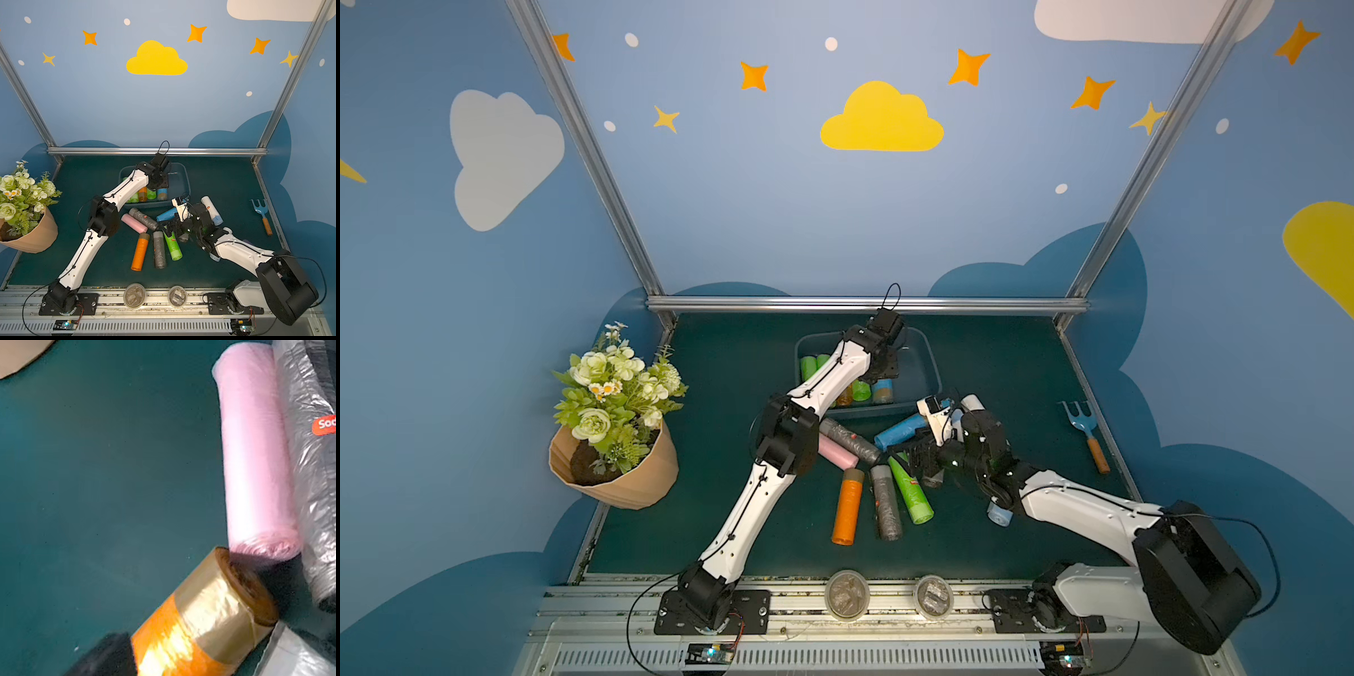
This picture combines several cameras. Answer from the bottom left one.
Q1. Would the surface at column 184, row 544 be more than 160 mm from the camera in this shot?
A1. Yes.

Q2. Distance of the surface at column 125, row 448 from the lens? (in millimeters)
A2. About 383 mm.

Q3. From where the camera is, is the surface at column 156, row 495 the more distant one compared to the surface at column 100, row 452?
A3. No.

Q4. Tell which is farther away: the surface at column 302, row 379 or the surface at column 49, row 591.
A4. The surface at column 49, row 591 is further.

Q5. Along the viewing direction, how far away is the surface at column 238, row 392? (in millimeters)
A5. Close to 265 mm.

Q6. Estimate how far the surface at column 100, row 452 lies from the surface at column 302, row 379 in the physical scene. (in millimeters)
A6. Just about 216 mm.

Q7. How far do you reckon the surface at column 49, row 591 is from the surface at column 156, row 495? (in millimeters)
A7. Straight line: 98 mm.

